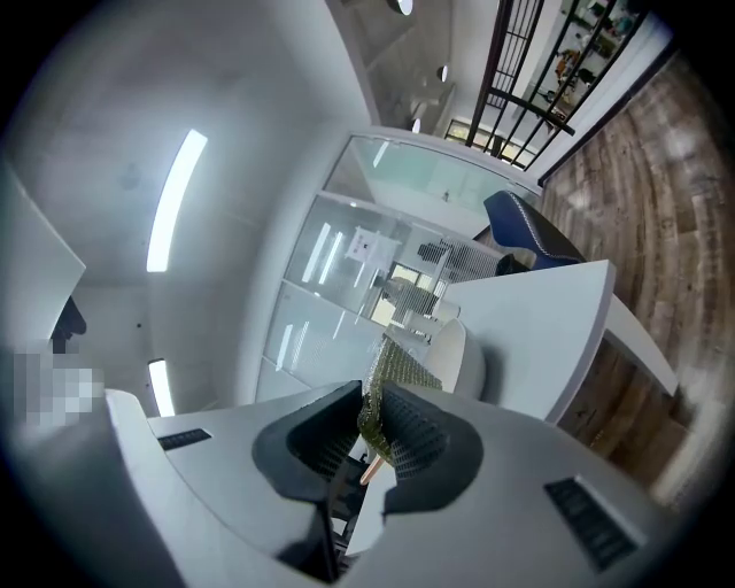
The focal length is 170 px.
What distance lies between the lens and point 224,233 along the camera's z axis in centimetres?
165.1

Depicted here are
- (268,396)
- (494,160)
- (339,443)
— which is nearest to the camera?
(339,443)

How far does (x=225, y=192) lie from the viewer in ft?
4.809

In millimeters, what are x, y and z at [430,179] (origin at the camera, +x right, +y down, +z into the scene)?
(647, -1301, 1685)

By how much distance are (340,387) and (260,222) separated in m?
2.422

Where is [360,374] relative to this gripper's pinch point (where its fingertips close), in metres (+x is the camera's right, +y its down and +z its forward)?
(-0.123, 0.804, 1.693)

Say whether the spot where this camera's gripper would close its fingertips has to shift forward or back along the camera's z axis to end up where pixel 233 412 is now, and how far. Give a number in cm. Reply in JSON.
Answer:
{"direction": "back", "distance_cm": 5.4}

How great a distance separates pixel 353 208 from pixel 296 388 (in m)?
2.210

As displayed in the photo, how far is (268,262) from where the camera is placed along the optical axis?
6.156 ft

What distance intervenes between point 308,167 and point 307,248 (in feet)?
3.333

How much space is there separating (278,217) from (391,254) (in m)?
1.391

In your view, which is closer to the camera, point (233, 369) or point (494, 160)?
point (494, 160)

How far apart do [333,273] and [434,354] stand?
1.457 m

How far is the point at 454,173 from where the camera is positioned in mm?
1620

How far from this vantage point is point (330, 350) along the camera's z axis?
1839 mm

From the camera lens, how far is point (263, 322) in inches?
76.79

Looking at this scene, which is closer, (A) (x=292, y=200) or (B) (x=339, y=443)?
(B) (x=339, y=443)

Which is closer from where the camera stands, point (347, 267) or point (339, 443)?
point (339, 443)

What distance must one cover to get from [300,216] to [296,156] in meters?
0.853

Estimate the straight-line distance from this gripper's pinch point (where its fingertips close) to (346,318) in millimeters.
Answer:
1720

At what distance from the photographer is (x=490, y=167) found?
1.463m

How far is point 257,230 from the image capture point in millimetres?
1859

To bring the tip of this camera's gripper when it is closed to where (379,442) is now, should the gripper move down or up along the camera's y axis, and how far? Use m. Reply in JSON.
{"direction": "down", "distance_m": 0.044}

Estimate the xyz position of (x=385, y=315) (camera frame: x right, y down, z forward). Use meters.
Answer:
(0.133, 0.191, 1.730)

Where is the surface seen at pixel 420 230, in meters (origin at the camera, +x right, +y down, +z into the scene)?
(0.494, -0.667, 1.669)

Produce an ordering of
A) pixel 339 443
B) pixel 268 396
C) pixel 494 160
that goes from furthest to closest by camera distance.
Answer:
pixel 268 396, pixel 494 160, pixel 339 443

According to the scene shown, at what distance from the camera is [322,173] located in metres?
1.709
